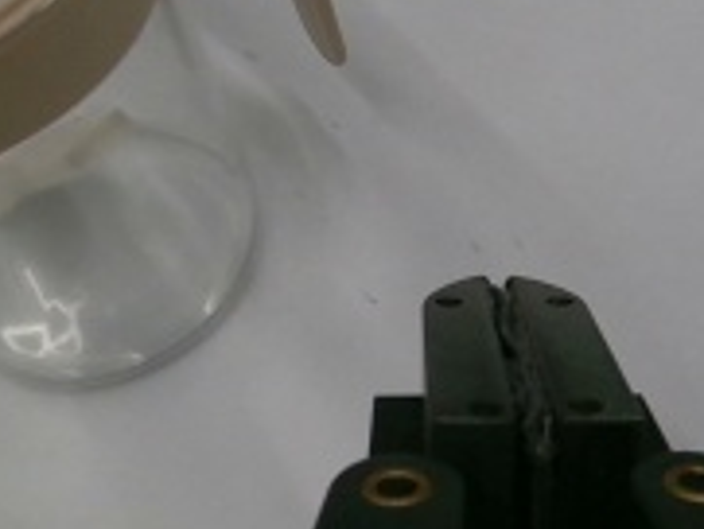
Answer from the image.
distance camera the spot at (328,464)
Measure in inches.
6.9 inches.
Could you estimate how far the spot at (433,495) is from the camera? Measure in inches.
Roughly 2.7 inches from the viewpoint.
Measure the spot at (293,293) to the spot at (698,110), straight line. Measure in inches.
Straight line: 4.3 inches.
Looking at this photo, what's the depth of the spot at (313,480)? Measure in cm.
The camera is 17.4 centimeters from the spot at (313,480).
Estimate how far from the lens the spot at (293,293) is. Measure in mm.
It's roughly 198 millimeters from the lens.
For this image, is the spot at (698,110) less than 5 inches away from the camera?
nope
